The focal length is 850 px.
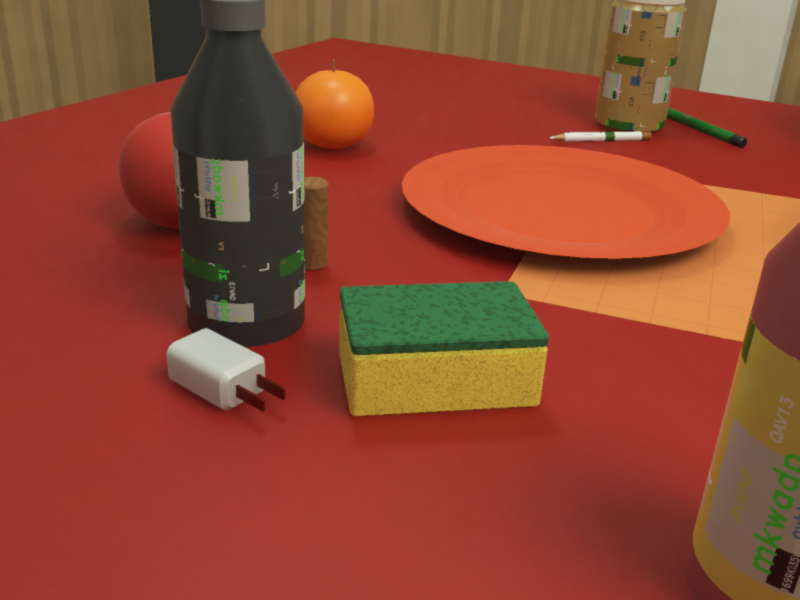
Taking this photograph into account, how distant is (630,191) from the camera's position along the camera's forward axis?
2.239ft

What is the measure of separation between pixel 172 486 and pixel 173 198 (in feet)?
0.820

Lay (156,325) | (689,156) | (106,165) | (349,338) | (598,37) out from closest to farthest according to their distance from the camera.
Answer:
(349,338) → (156,325) → (106,165) → (689,156) → (598,37)

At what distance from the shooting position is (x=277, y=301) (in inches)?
17.58

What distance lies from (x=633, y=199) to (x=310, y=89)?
0.287 m

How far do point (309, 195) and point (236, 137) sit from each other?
118 millimetres

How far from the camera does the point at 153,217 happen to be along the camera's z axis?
564mm

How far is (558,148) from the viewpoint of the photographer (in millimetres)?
746

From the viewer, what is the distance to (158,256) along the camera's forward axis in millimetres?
548

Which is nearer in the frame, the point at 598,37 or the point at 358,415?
the point at 358,415

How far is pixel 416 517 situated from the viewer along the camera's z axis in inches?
13.31

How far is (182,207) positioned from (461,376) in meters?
0.165

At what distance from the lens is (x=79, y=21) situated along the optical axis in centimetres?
313.9

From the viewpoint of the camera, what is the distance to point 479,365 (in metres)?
0.393

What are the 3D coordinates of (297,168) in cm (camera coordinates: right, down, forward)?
(-5.2, -6.6, 42.8)

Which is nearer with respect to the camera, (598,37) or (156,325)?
(156,325)

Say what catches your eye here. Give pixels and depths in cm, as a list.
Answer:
- cylinder (316,223): 52.3 cm
- pen (707,128): 86.1 cm

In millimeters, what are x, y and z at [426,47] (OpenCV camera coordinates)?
(107, -1021, 3439)
